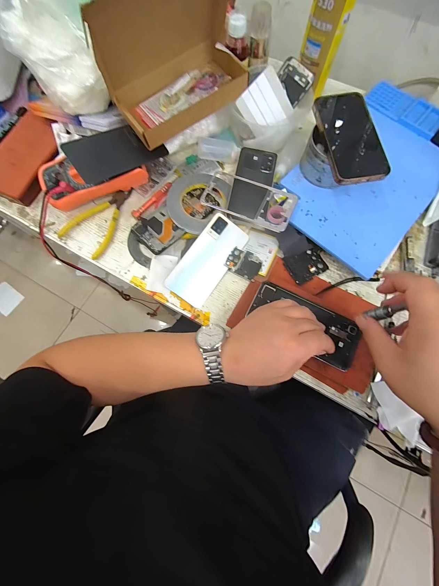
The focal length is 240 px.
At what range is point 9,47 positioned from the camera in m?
0.379

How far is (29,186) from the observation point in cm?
43.4

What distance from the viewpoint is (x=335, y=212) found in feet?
1.338

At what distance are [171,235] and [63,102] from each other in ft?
0.931

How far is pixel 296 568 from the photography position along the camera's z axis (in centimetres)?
25.6

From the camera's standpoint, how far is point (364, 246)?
0.387m

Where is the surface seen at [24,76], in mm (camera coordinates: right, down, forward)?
(-420, -465, 507)

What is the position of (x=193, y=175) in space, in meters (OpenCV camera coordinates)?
(-0.050, -0.228, 0.457)

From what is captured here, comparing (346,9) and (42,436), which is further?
(346,9)

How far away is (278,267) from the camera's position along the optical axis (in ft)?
1.300

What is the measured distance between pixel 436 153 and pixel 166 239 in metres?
0.527

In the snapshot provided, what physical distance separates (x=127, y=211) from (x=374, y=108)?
52.5cm

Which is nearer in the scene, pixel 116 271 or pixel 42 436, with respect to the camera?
pixel 42 436

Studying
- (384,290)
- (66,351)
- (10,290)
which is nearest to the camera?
(384,290)

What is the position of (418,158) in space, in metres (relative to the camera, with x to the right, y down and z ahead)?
(0.373, -0.252, 0.440)

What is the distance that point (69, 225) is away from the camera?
0.431m

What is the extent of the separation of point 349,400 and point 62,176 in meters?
0.597

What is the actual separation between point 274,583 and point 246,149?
61.7cm

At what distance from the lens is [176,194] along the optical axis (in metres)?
0.425

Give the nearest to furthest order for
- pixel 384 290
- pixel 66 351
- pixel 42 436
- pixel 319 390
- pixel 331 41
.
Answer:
pixel 42 436 < pixel 384 290 < pixel 66 351 < pixel 319 390 < pixel 331 41

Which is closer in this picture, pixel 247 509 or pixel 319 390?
pixel 247 509

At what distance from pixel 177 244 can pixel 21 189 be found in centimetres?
30.8

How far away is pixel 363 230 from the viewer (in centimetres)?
39.6
